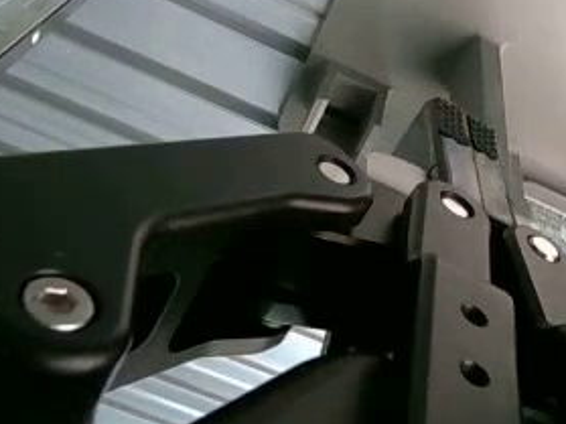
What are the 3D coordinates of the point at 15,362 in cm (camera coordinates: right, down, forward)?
(-2.2, 1.2, 6.9)

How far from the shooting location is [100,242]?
83 millimetres

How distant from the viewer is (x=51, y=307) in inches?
2.89

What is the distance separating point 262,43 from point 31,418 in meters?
0.318

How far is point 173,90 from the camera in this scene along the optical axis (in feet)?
1.305

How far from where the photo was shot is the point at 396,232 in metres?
0.118

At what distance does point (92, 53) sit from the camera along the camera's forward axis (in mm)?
395

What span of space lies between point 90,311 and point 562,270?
0.259 ft

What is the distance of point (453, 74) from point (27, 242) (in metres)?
0.304

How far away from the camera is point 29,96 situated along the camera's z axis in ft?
1.359

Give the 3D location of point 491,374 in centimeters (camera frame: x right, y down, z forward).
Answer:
(2.3, 1.8, 8.5)

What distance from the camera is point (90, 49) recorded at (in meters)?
0.394

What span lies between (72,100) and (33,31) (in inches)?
4.59

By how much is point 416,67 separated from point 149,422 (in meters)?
0.301

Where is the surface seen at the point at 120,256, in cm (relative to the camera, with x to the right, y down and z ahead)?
(-1.6, 0.4, 8.3)

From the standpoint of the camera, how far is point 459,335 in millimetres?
89

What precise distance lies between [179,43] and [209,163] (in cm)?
29.1

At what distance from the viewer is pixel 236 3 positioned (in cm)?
36.7
